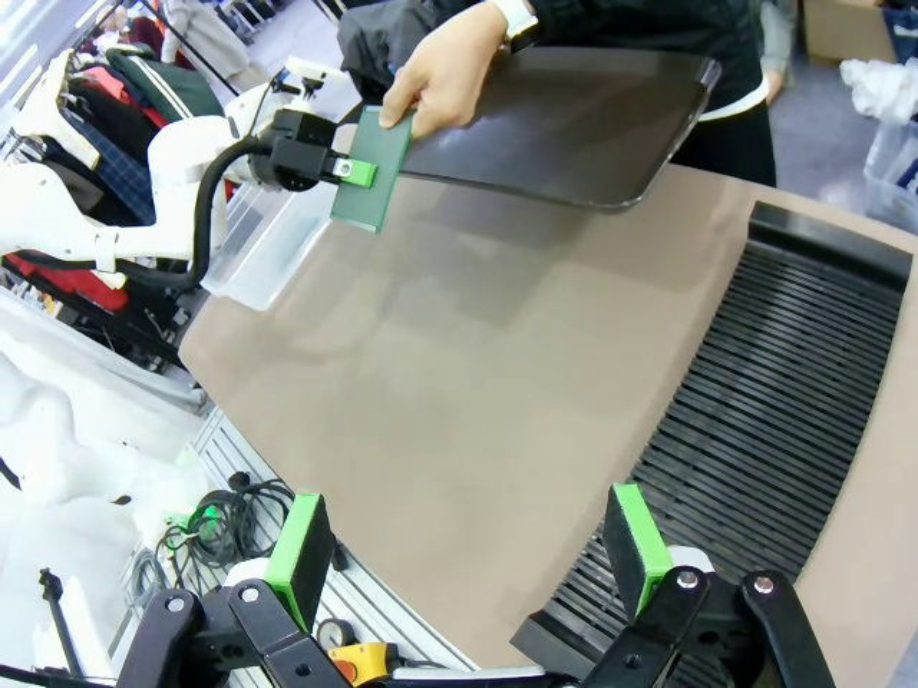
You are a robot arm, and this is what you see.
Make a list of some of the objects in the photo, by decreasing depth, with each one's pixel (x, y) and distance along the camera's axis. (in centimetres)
1. dark green jacket: [178, 93]; 135.5 cm
2. clear plastic bin: [270, 234]; 77.8 cm
3. black ribbed tray: [755, 447]; 39.1 cm

